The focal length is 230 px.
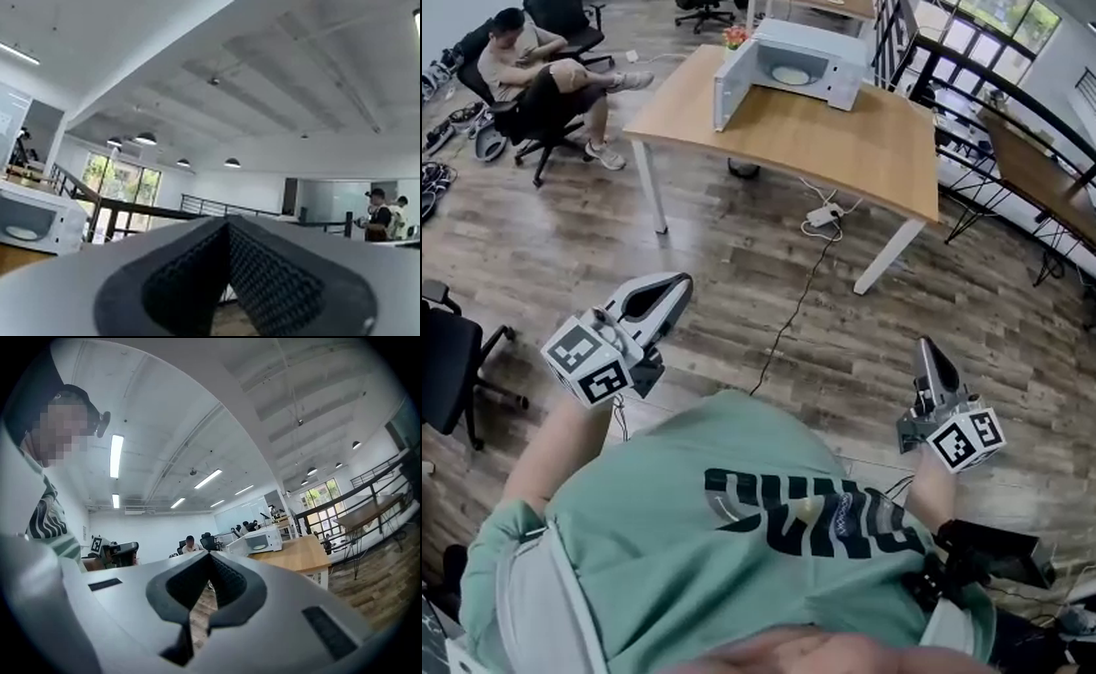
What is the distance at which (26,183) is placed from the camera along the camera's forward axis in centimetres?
243.9

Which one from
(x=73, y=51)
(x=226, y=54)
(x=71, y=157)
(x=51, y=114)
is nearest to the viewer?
(x=226, y=54)

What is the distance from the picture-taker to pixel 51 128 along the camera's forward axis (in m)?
5.562

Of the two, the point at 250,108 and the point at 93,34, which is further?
the point at 250,108

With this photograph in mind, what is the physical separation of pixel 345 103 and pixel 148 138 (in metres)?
4.745

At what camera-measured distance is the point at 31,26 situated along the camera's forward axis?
155.40 inches

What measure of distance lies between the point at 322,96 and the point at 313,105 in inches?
15.65

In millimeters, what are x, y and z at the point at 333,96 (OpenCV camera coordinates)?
(2669, -1441, 4432)

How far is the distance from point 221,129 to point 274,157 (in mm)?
1956

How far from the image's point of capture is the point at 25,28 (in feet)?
13.363

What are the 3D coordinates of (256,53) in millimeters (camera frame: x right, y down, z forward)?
(807, -1939, 3568)

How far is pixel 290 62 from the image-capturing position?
142.29 inches

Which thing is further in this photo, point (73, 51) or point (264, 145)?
point (264, 145)

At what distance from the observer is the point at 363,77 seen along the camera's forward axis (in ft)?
10.821

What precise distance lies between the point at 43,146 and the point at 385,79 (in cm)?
793.9

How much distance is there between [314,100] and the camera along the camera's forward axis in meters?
4.860

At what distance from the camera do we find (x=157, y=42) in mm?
1752

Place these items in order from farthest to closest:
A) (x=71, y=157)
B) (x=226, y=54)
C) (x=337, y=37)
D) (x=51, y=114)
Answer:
(x=71, y=157)
(x=51, y=114)
(x=226, y=54)
(x=337, y=37)

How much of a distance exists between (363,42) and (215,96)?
3.737 metres

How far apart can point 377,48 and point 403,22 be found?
1.998ft

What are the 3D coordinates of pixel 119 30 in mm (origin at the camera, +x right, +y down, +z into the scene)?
(-1750, -2457, 3621)

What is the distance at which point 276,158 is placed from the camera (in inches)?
276.77

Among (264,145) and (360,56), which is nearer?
(360,56)
